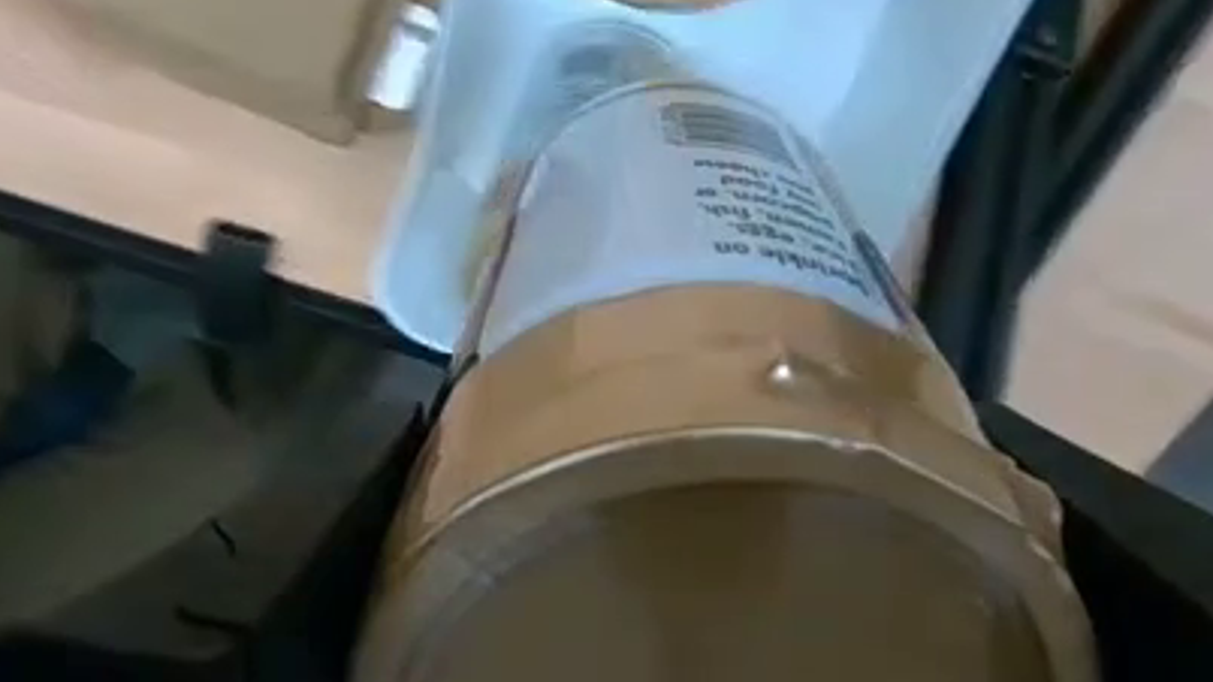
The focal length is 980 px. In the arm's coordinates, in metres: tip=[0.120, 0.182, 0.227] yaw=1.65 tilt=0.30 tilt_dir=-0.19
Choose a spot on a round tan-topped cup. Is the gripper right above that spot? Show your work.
Round tan-topped cup: at (722, 571)
Going straight down, the gripper lands at: (698, 440)
Gap right in the image ≈ 0.000 m
Gap up in the image ≈ 0.018 m (measured in the arm's xy plane; from this camera angle, the point appears below the landing spot)
Image right, in the arm's axes = (cos(yaw), sin(yaw)) = (cos(1.65), sin(1.65)) = (-0.079, 0.997)
Image up, in the arm's axes = (-sin(yaw), cos(yaw)) = (-0.997, -0.079)
Move = gap right × image right + gap up × image up = 0.000 × (-0.079, 0.997) + 0.018 × (-0.997, -0.079) = (-0.018, -0.001) m
Target = tip + move = (0.120, 0.182) + (-0.018, -0.001) = (0.102, 0.181) m
Length of the move = √((-0.018)² + (-0.001)²) = 0.018 m
Lined up (within 0.02 m)? 0.018 < 0.02, so yes
